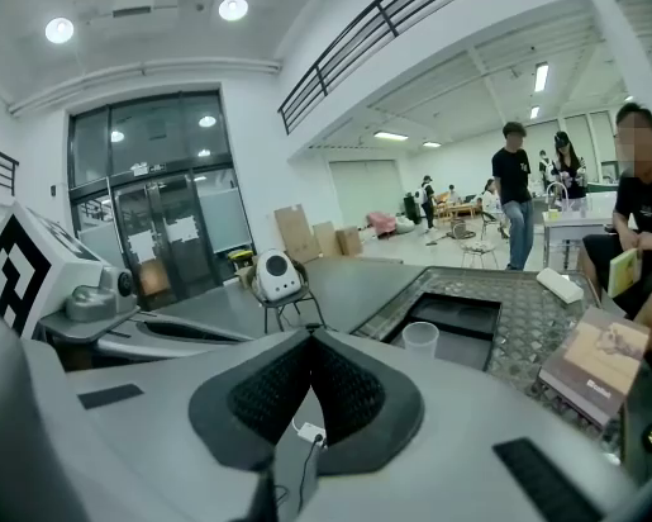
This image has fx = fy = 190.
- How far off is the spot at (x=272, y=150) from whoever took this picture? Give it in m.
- Around 3.74 m.
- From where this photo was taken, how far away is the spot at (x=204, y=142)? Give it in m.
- About 3.12 m.
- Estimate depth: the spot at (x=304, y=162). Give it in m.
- Depth: 4.23 m.
